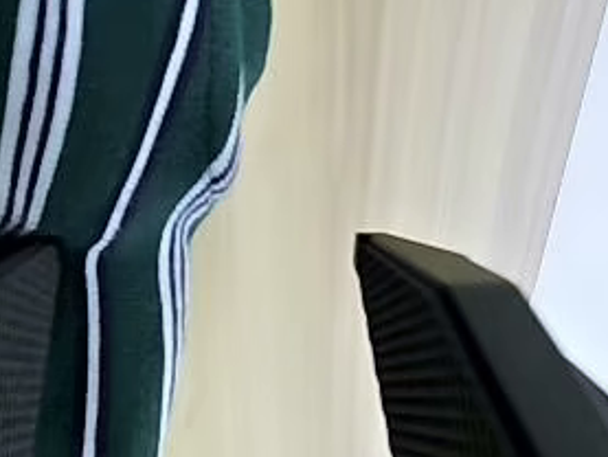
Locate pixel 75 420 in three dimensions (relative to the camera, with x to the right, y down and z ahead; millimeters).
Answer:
(-42, 35, 120)

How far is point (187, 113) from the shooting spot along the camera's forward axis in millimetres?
115

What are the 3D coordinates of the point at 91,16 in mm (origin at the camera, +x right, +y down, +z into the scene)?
(-30, -30, 90)

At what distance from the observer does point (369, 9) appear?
0.186 meters

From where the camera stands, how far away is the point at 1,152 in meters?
0.083

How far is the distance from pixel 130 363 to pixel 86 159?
4.8 cm

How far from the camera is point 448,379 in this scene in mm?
72

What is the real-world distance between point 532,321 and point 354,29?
12.5cm

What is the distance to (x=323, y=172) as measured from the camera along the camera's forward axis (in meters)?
0.193

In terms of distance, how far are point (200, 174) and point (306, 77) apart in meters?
0.050

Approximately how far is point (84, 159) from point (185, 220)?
0.035m

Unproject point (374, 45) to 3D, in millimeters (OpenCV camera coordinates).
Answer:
(20, -54, 197)

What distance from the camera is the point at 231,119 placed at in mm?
129

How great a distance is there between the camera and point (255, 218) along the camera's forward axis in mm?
164

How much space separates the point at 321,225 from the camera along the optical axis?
0.203m

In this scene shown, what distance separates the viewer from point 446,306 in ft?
0.242
